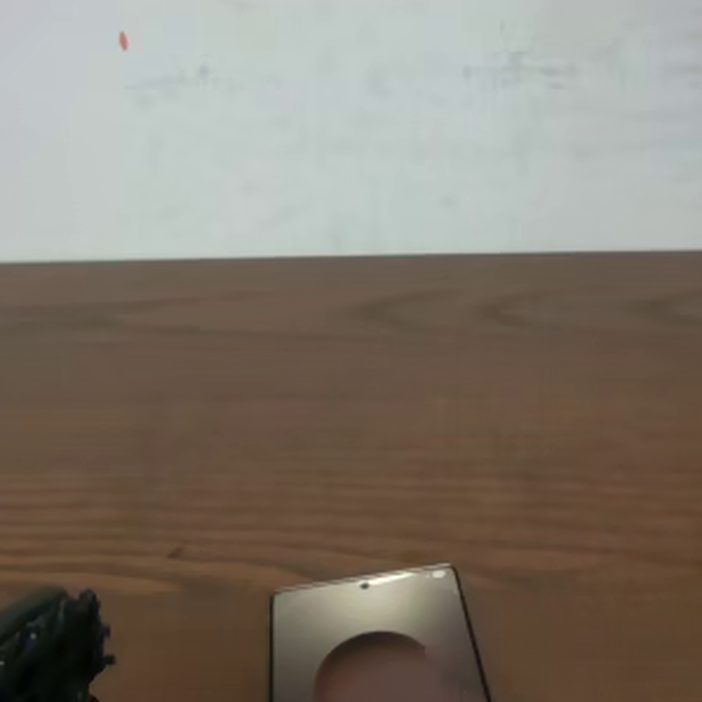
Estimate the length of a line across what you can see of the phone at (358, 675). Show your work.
True span ≈ 7.8 cm
Endpoints: (271, 675), (482, 675)
Apparent span = 482 - 271 = 211 px
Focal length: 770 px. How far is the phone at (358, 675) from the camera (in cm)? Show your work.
Distance = focal length · true span / apparent span = 770 · 7.8 / 211 = 28.5 cm
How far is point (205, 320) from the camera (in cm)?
51.6
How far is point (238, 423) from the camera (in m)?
0.415
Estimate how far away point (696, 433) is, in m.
0.406
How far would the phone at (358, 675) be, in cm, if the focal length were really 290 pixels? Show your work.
Distance = focal length · true span / apparent span = 290 · 7.8 / 211 = 10.7 cm
